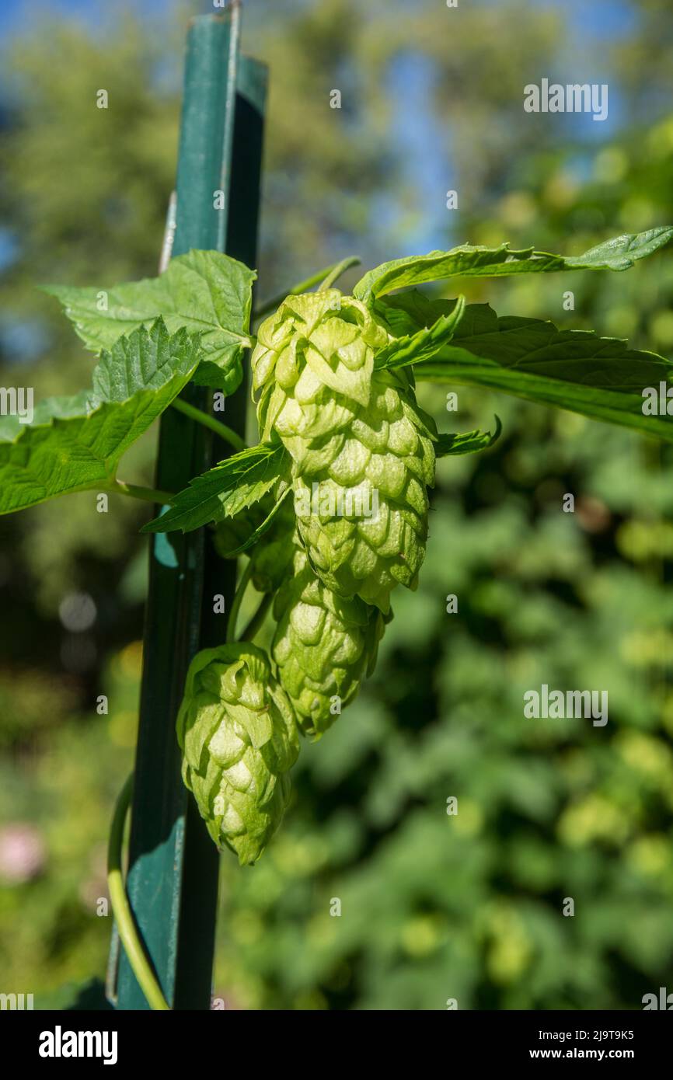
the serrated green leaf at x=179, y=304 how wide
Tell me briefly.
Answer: About 0.031 m.
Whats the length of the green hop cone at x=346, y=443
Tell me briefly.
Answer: Around 0.068 m, longest side.
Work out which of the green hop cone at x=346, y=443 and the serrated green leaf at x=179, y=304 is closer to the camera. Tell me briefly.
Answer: The green hop cone is the nearer one.
